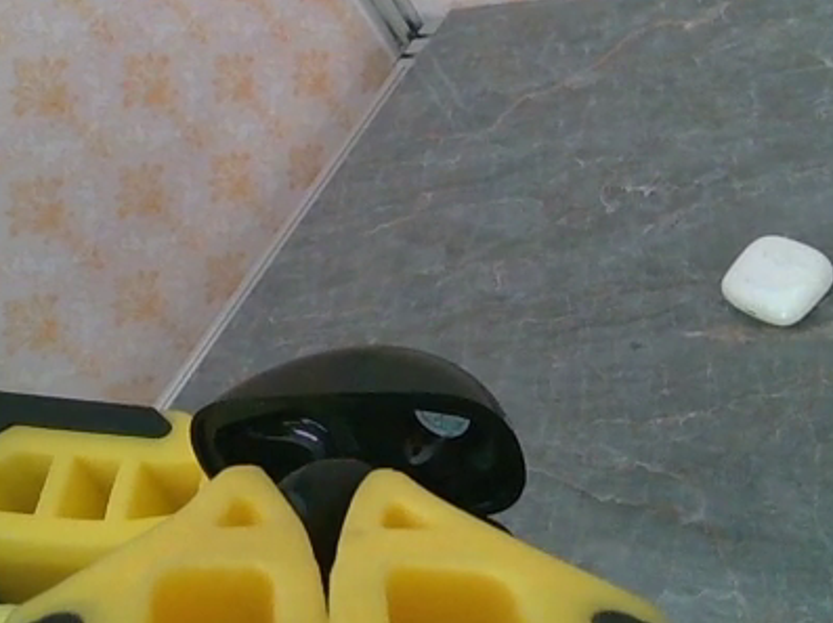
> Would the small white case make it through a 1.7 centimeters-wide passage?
No.
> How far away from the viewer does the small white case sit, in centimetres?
41.3 centimeters.
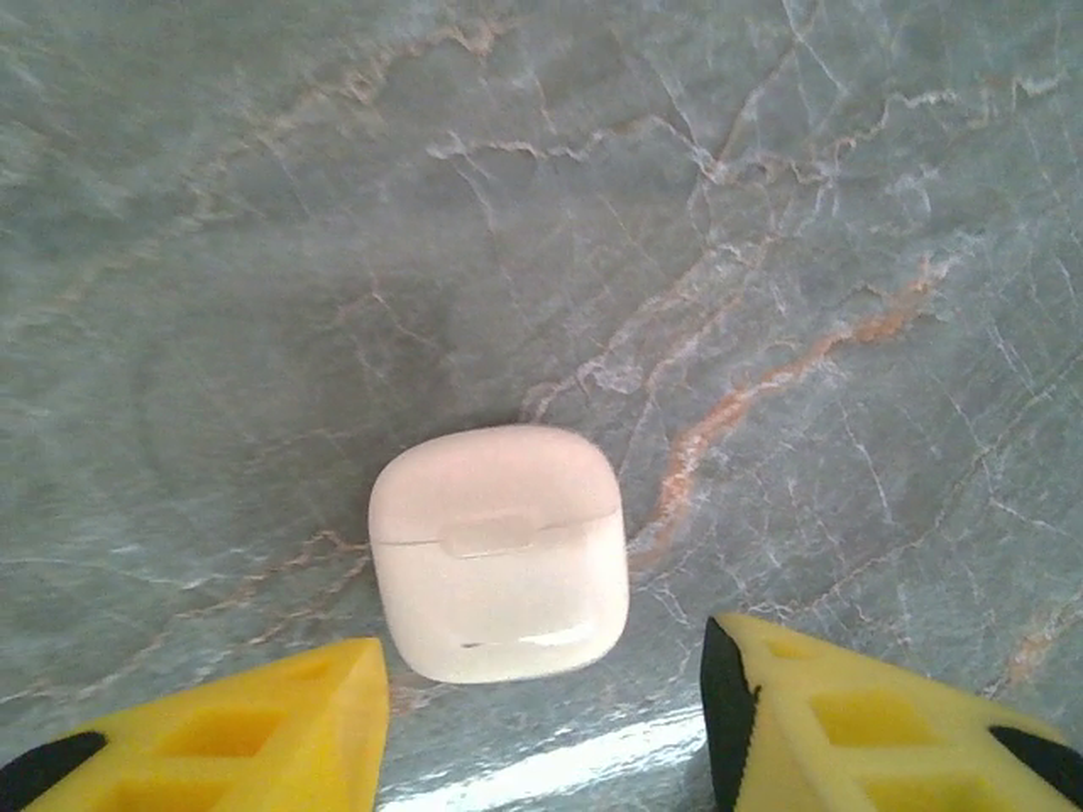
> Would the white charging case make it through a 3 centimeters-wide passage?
No.
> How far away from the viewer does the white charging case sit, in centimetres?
11.6 centimeters.
